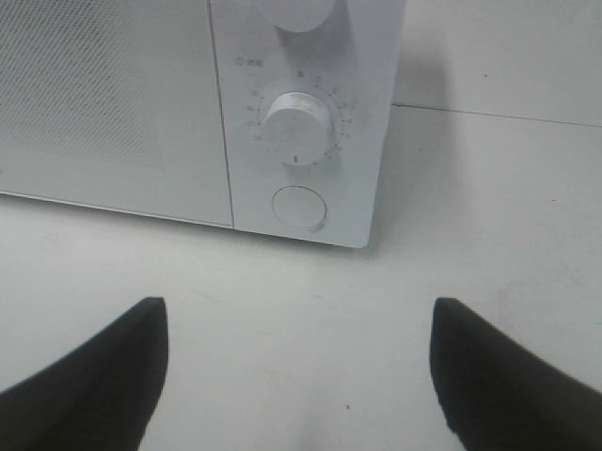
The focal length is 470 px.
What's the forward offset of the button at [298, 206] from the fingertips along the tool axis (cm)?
18.1 cm
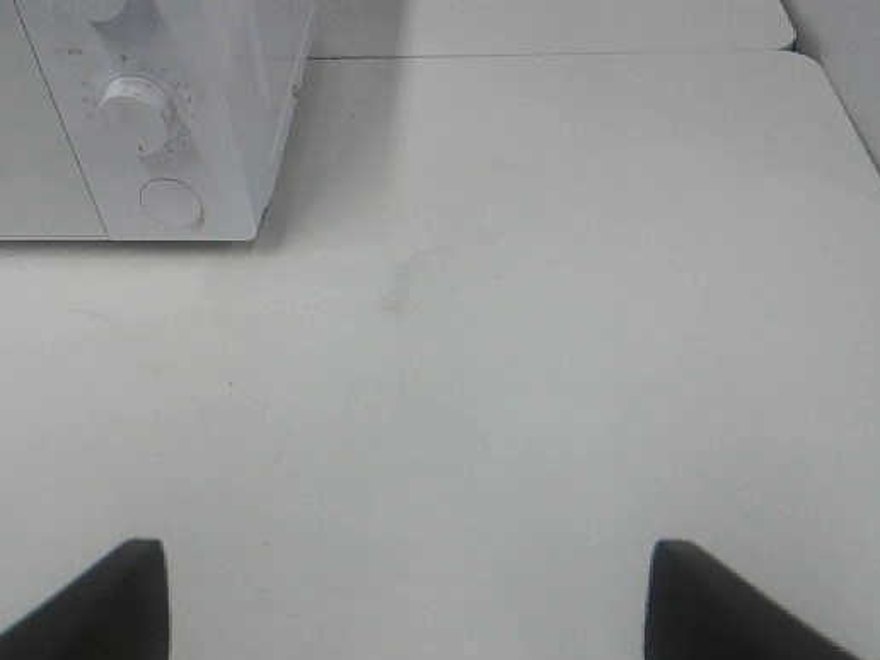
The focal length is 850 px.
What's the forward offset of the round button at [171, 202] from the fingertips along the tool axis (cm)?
41.0 cm
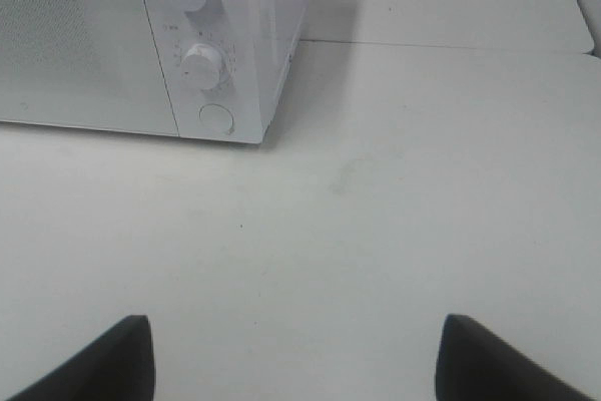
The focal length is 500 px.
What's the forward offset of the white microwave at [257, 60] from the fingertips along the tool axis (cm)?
39.2 cm
